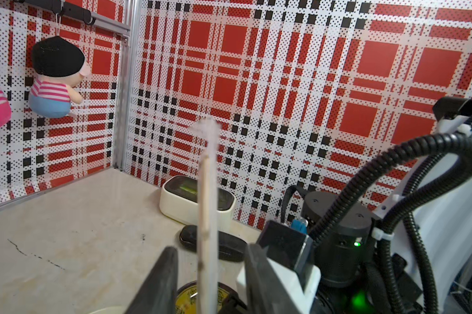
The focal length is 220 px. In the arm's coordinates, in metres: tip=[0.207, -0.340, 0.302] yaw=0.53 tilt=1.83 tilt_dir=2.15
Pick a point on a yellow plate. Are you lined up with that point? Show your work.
Yellow plate: pixel (187, 293)
Spot straight below the gripper: (209, 256)
Gap right in the image: about 0.006 m, after correcting for the viewing angle (in raw pixels, the point is left of the landing spot)
Gap up in the image: about 0.244 m, after correcting for the viewing angle (in raw pixels, the point is below the landing spot)
Image right, in the arm's axes = (cos(yaw), sin(yaw)) = (cos(0.53), sin(0.53)) = (0.863, 0.506)
Image up, in the arm's axes = (-sin(yaw), cos(yaw)) = (-0.506, 0.863)
Move = gap right * image right + gap up * image up = 0.006 * (0.863, 0.506) + 0.244 * (-0.506, 0.863) = (-0.118, 0.214) m
Goal = tip + move = (0.207, -0.340) + (-0.118, 0.214) = (0.089, -0.126) m
Length of the move = sqrt((-0.118)^2 + 0.214^2) = 0.244 m
Lined up (within 0.02 m)? 0.244 >= 0.02, so no
